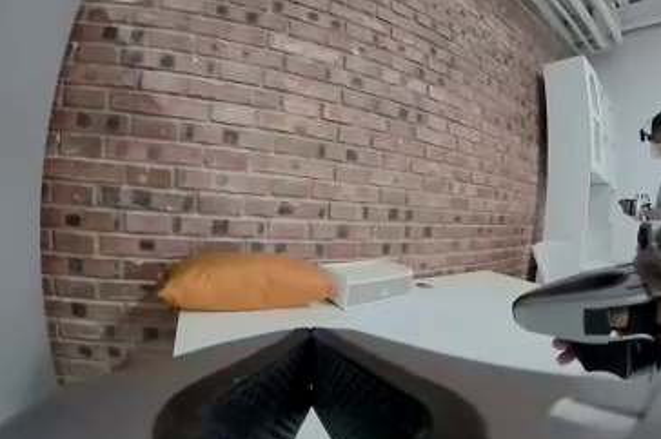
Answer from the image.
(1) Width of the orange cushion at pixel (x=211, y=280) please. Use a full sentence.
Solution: A grasp on the orange cushion at pixel (x=211, y=280) requires a jaw opening of about 11.8 cm.
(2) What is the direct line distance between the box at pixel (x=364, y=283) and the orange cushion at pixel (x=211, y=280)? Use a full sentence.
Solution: The distance of the box at pixel (x=364, y=283) from the orange cushion at pixel (x=211, y=280) is about 36.3 cm.
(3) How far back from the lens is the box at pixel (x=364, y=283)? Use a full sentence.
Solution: In camera coordinates, the box at pixel (x=364, y=283) has a depth of 66.3 cm.
